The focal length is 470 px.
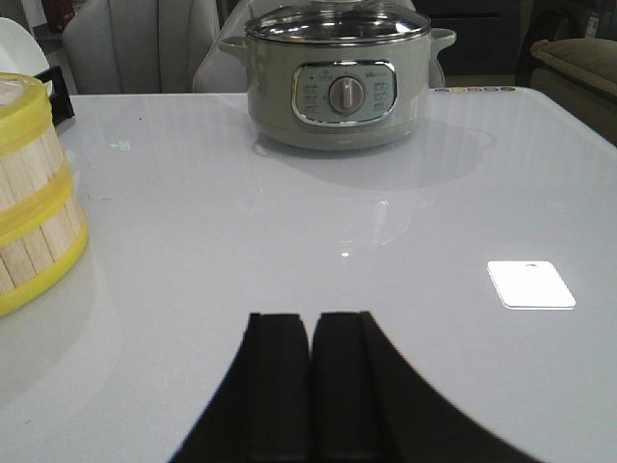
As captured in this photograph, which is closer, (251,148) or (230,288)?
(230,288)

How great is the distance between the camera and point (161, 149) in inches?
25.41

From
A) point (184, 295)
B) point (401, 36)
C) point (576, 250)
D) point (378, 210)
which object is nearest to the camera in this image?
point (184, 295)

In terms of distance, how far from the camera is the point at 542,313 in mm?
353

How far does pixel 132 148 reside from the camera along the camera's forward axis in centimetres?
65.2

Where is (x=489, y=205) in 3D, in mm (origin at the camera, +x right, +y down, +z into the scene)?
(188, -15, 489)

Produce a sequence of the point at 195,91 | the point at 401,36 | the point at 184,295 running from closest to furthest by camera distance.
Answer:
1. the point at 184,295
2. the point at 401,36
3. the point at 195,91

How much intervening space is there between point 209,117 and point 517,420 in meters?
0.61

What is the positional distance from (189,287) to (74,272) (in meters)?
0.11

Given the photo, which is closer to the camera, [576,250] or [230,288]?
[230,288]

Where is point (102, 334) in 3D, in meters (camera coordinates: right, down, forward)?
(-0.147, 0.083, 0.347)

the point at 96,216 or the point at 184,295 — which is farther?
the point at 96,216

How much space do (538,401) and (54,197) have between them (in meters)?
0.38

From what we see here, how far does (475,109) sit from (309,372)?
2.394 ft

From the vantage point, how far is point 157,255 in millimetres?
430

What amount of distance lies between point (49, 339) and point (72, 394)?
6.3 centimetres

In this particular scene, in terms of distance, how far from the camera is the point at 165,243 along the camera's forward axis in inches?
17.54

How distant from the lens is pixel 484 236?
44.2cm

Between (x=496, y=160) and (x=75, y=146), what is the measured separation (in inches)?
21.92

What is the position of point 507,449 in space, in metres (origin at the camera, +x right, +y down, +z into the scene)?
(0.029, 0.033, 0.068)

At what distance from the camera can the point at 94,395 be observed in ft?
0.98

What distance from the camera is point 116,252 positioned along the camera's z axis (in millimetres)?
437

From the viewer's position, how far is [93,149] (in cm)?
65.2
